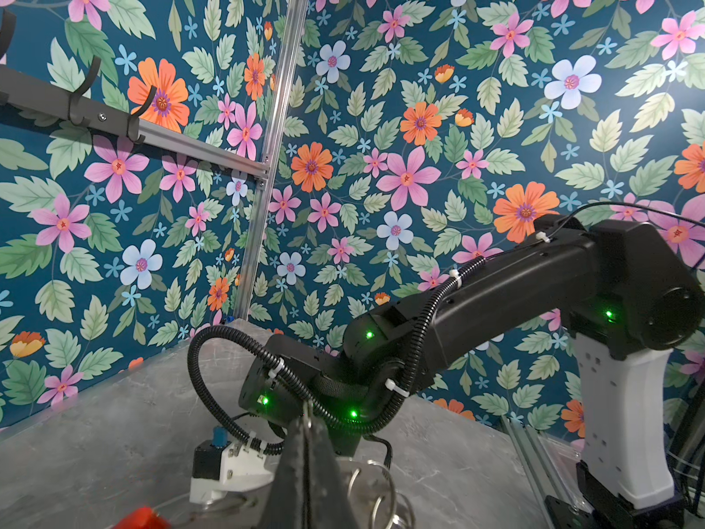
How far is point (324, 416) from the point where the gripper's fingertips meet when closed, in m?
0.178

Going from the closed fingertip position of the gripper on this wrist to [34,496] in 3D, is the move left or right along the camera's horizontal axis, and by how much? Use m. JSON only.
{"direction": "left", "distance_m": 0.332}

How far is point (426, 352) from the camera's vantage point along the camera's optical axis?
26.4 centimetres

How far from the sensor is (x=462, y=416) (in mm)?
706

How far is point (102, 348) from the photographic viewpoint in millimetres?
451

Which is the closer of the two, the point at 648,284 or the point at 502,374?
the point at 648,284

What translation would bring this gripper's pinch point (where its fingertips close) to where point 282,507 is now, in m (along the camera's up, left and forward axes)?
(0.004, 0.000, -0.032)

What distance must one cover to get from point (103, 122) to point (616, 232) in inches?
22.04

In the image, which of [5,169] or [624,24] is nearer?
[5,169]

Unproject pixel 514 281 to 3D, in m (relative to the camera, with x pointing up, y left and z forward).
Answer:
(-0.014, -0.137, 0.278)

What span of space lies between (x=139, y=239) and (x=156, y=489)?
363 mm

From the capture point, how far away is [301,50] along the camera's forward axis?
758mm

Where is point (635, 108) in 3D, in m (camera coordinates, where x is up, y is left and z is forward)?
(0.273, -0.523, 0.644)

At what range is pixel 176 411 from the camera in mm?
441

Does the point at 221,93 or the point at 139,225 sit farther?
the point at 221,93

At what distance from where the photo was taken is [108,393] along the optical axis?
0.424 metres

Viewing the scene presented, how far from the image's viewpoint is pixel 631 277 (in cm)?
28.1

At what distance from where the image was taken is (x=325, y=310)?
82.2cm

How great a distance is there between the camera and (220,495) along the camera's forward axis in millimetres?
263

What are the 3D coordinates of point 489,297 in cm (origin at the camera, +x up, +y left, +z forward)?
(-2.7, -11.5, 27.4)

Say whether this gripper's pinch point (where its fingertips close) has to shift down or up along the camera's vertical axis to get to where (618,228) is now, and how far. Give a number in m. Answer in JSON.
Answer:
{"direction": "up", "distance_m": 0.080}

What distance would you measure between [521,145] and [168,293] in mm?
801

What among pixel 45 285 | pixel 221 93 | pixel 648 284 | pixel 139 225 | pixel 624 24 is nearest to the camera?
pixel 648 284

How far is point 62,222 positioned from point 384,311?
444 millimetres

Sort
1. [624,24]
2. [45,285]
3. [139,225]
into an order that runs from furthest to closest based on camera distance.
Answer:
1. [624,24]
2. [139,225]
3. [45,285]

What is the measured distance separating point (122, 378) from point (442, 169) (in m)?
0.767

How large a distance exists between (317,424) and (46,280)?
487 millimetres
